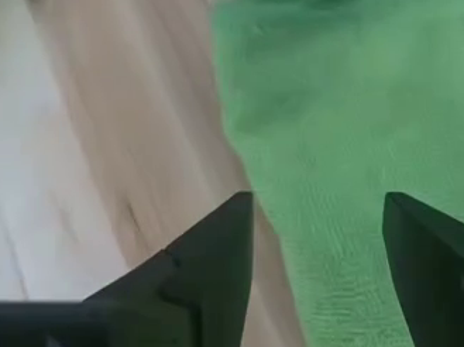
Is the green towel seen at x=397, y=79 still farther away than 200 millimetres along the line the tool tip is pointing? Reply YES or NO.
NO
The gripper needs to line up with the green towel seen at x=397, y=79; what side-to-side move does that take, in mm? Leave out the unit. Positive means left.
-35
